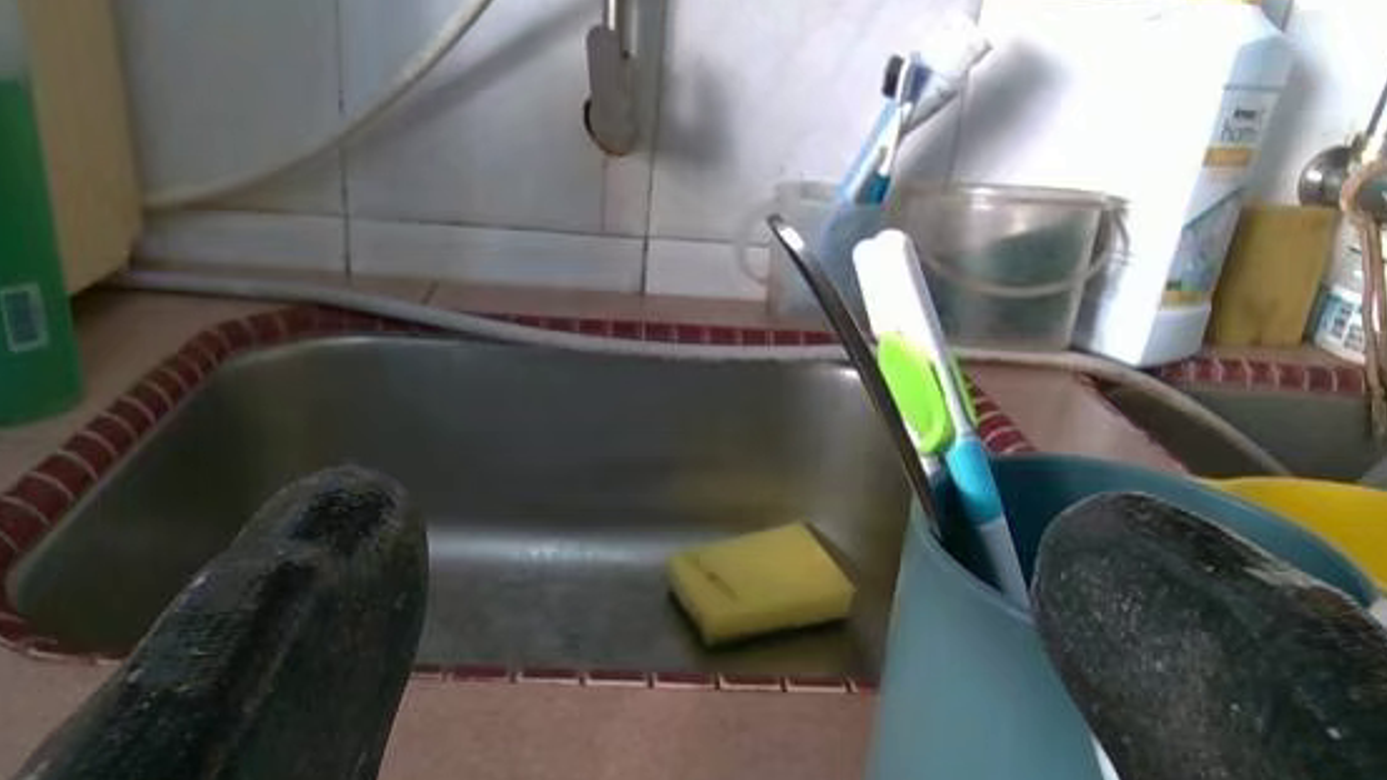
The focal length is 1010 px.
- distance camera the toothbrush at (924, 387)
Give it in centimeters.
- About 20.1 centimeters from the camera.
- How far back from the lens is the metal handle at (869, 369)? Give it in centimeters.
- 20.5 centimeters, roughly.
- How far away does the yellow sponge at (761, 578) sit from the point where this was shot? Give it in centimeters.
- It's roughly 59.0 centimeters from the lens.
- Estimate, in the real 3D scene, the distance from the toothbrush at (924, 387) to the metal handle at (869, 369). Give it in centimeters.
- That's roughly 1.2 centimeters.
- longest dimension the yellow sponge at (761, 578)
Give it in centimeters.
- Somewhere around 9.8 centimeters.
